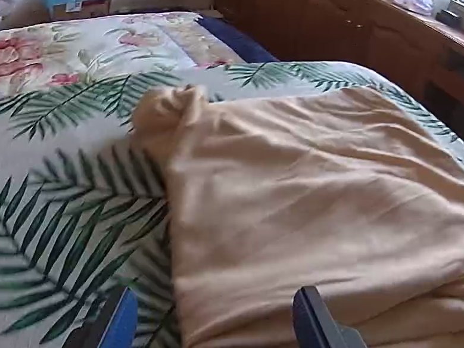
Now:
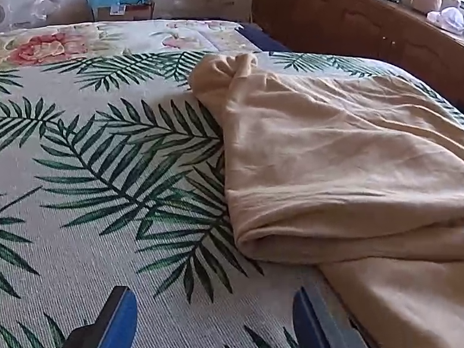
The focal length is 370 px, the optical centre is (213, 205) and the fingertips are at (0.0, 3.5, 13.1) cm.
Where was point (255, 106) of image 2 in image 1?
[206, 159]
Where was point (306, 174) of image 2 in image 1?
[265, 247]
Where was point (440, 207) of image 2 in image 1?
[419, 281]
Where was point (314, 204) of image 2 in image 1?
[272, 306]
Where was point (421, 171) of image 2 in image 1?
[398, 227]
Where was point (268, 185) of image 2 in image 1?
[221, 268]
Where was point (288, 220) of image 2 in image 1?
[241, 327]
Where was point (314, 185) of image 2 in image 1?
[274, 269]
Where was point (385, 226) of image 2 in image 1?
[356, 313]
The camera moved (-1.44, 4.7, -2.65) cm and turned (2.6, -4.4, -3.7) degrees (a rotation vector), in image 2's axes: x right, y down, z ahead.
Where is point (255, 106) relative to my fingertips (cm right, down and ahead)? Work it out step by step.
In image 1: (206, 159)
Lens distortion: small
Corrected for the turn = (206, 159) rotated by (-2.6, 4.4, 3.7) degrees = (237, 176)
Shift in y = 176 - 106 = 70 px
Pixels from centre = 176 - 205 = -29 px
Depth = (focal length * move down - pixels from centre * move ahead) / shift = (370 * 4.7 - (-29) * (-2.65)) / 70 = (1739 - 76.85) / 70 = 1662.15 / 70 = 23.7 cm
Right of the camera: about 2.8 cm
Down from the camera: about -6.5 cm
Offset = (right, down, depth) - fingertips = (2.8, -6.5, 23.7) - (0.0, 3.5, 13.1) = (2.8, -10.0, 10.6) cm
Would closing now pinch that exact spot? no
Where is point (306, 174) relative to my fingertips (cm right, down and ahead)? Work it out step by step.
In image 1: (265, 247)
Lens distortion: small
Corrected for the turn = (265, 247) rotated by (-2.6, 4.4, 3.7) degrees = (291, 269)
Shift in y = 269 - 174 = 95 px
Pixels from centre = 269 - 205 = 64 px
Depth = (focal length * move down - pixels from centre * move ahead) / shift = (370 * 4.7 - 64 * (-2.65)) / 95 = (1739 - (-169.6)) / 95 = 1908.6 / 95 = 20.1 cm
Right of the camera = (x - centre x) * depth / focal length = (306 - 213) * 20.1 / 370 = 5.1 cm
Down from the camera = (y - centre y) * depth / focal length = (174 - 205) * 20.1 / 370 = -1.7 cm
Offset = (right, down, depth) - fingertips = (5.1, -1.7, 20.1) - (0.0, 3.5, 13.1) = (5.1, -5.2, 7.0) cm
Would closing now pinch that exact spot? no
